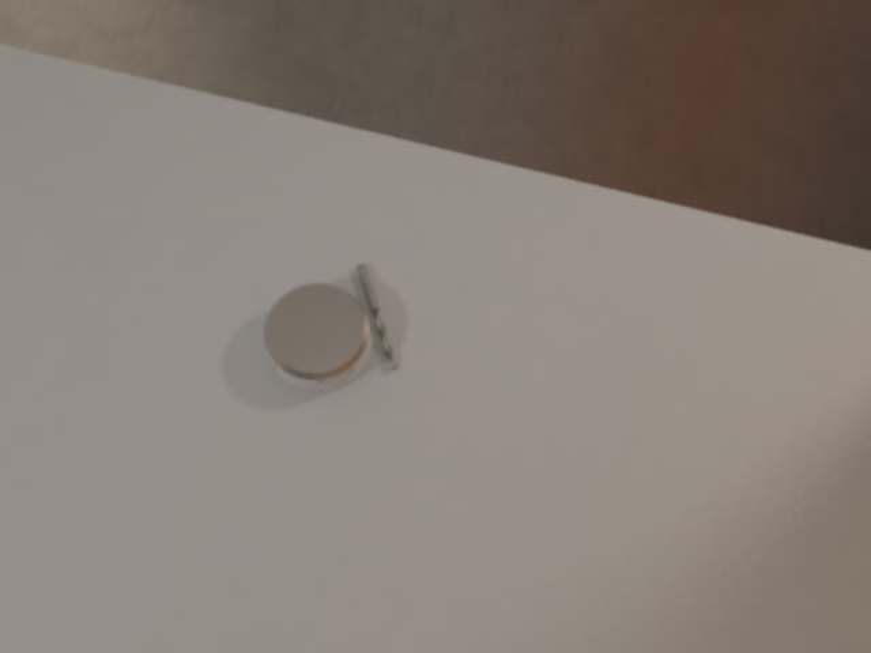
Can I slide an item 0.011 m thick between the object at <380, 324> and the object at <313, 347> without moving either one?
No
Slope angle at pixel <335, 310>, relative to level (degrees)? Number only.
0
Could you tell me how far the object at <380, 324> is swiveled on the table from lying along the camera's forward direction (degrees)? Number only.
17
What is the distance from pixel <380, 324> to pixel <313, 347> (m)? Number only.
0.067
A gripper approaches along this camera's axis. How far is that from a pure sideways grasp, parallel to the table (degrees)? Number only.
66
